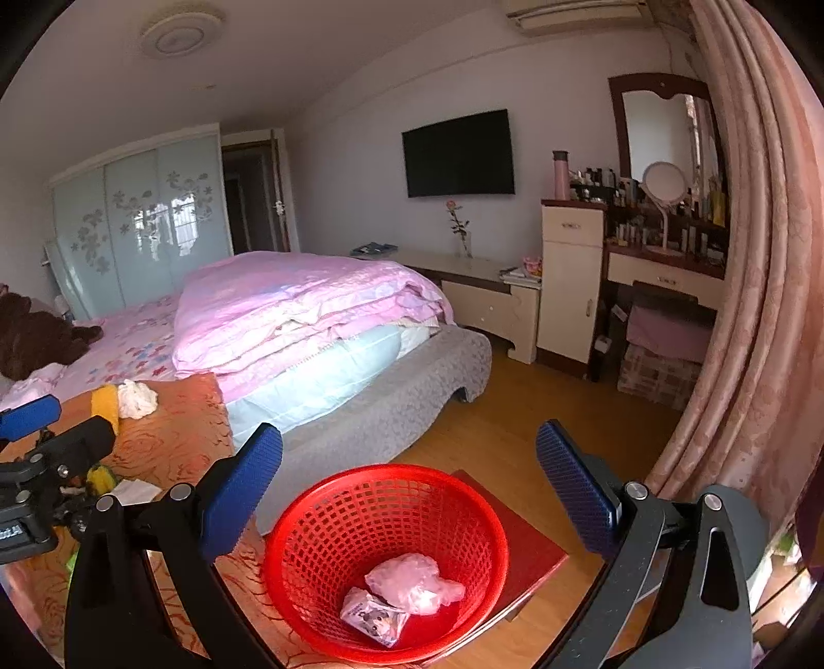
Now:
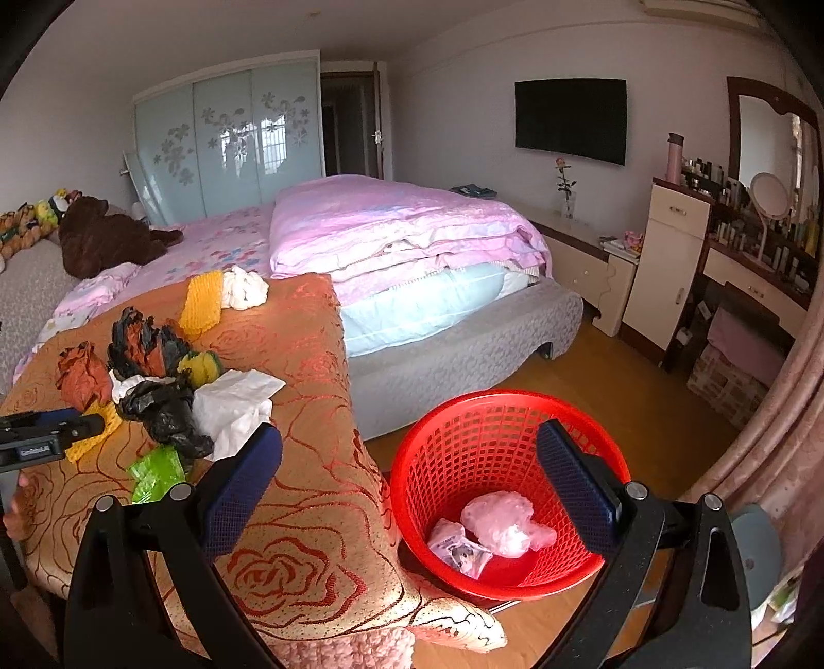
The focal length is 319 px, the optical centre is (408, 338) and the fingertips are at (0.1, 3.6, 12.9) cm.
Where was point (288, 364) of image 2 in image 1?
[170, 469]
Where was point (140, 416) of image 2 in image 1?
[63, 521]
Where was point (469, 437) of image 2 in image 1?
[348, 514]
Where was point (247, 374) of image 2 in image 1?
[133, 483]
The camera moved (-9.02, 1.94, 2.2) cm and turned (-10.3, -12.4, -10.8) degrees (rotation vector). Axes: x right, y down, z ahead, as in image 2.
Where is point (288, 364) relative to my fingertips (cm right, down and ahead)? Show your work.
Same point in image 1: (170, 469)
Lens distortion: too large to triangulate
Estimated depth ≈ 27.5 cm
Right of the camera ≈ -11.0 cm
Down from the camera ≈ 2.4 cm
From the fingertips = (right, down, depth) − fingertips = (-11.0, 2.4, 27.5) − (0.1, 3.6, 12.9) = (-11.1, -1.2, 14.6) cm
If I closed now, would that point be between the fingertips? no
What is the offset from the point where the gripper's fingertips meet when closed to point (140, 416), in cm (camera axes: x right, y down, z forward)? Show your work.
Same point in image 1: (63, 521)
Lens distortion: too large to triangulate
Estimated depth ≈ 15.2 cm
Right of the camera ≈ -18.1 cm
Down from the camera ≈ 5.2 cm
From the fingertips = (right, down, depth) − fingertips = (-18.1, 5.2, 15.2) − (0.1, 3.6, 12.9) = (-18.2, 1.6, 2.3) cm
If I closed now, would that point be between the fingertips? no
